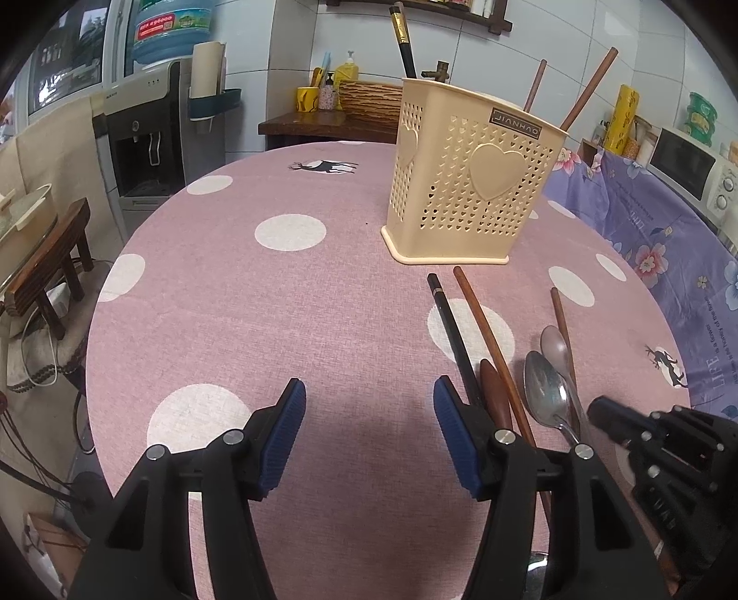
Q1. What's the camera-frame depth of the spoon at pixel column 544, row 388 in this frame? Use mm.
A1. Approximately 157mm

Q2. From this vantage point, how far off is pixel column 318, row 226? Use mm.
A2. Approximately 272mm

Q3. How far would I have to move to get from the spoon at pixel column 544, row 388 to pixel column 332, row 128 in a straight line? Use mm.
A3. Approximately 802mm

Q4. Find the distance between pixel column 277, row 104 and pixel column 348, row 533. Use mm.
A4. Approximately 1070mm

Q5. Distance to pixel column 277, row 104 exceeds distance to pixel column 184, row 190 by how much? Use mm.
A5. Approximately 427mm

